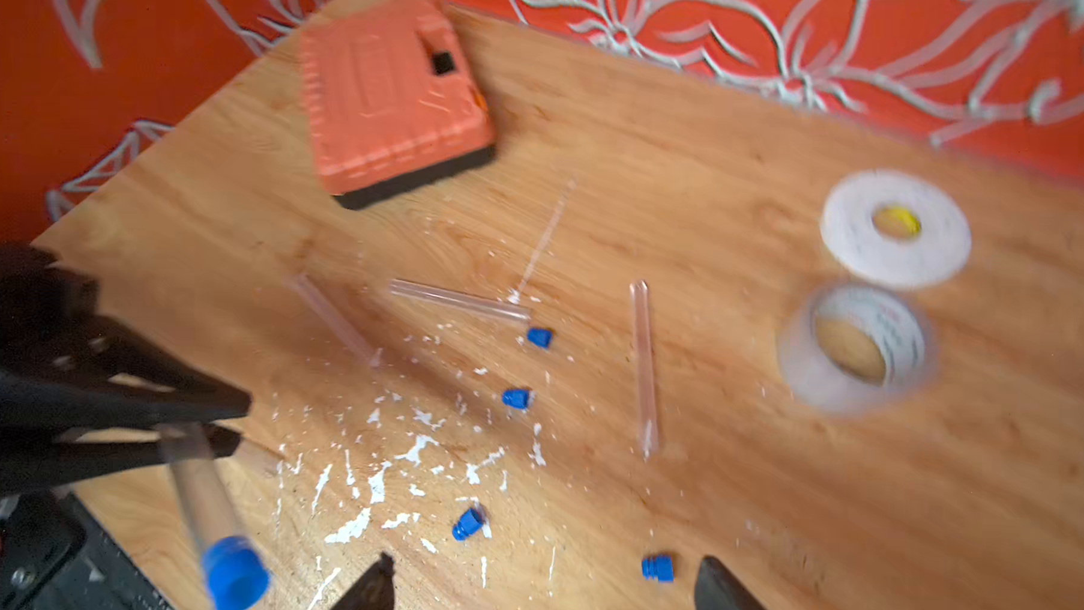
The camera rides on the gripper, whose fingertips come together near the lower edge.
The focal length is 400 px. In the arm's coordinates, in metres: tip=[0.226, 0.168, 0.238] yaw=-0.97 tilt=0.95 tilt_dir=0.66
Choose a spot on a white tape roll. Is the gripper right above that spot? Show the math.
White tape roll: at (909, 263)
Spot straight below the gripper: (574, 578)
Gap right in the picture ≈ 0.311 m
Gap up in the picture ≈ 0.240 m
Picture right, in the arm's axes = (cos(yaw), sin(yaw)) = (cos(-0.97), sin(-0.97)) = (0.565, -0.825)
Picture up, in the arm's axes = (-sin(yaw), cos(yaw)) = (0.825, 0.565)
Move = gap right × picture right + gap up × picture up = 0.311 × (0.565, -0.825) + 0.240 × (0.825, 0.565) = (0.374, -0.121) m
Target = tip + move = (0.226, 0.168) + (0.374, -0.121) = (0.600, 0.047) m
Distance to move = √(0.374² + (-0.121)²) = 0.393 m
Lined up (within 0.02 m)? 0.393 ≥ 0.02, so no
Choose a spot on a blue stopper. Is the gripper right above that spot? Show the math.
Blue stopper: at (233, 568)
Spot straight below the gripper: (574, 578)
Gap right in the picture ≈ -0.118 m
Gap up in the picture ≈ 0.002 m
Picture right, in the arm's axes = (cos(yaw), sin(yaw)) = (cos(-0.97), sin(-0.97)) = (0.565, -0.825)
Picture up, in the arm's axes = (-sin(yaw), cos(yaw)) = (0.825, 0.565)
Move = gap right × picture right + gap up × picture up = -0.118 × (0.565, -0.825) + 0.002 × (0.825, 0.565) = (-0.065, 0.098) m
Target = tip + move = (0.226, 0.168) + (-0.065, 0.098) = (0.161, 0.266) m
Distance to move = √((-0.065)² + 0.098²) = 0.118 m
Lined up (within 0.02 m)? 0.118 ≥ 0.02, so no
